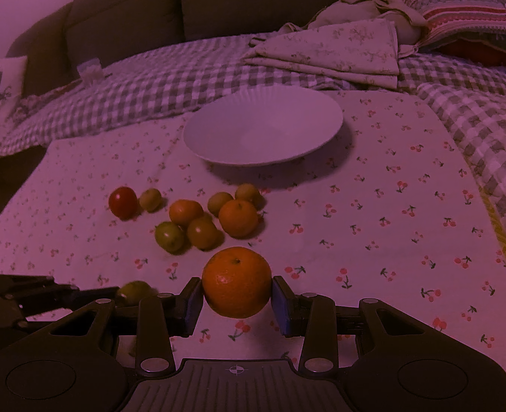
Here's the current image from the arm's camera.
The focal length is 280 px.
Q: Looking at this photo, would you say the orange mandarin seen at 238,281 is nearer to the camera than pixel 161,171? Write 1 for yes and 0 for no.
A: 1
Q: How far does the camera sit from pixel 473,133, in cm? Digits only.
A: 26.4
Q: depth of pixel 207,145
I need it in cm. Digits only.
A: 36.3
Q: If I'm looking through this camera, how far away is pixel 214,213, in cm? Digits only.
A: 29.0
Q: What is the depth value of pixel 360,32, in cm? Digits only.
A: 49.5
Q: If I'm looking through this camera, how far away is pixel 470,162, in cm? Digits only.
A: 26.4
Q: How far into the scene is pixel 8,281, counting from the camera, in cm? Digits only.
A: 15.6
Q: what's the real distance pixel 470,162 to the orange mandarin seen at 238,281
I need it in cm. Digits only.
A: 32.1
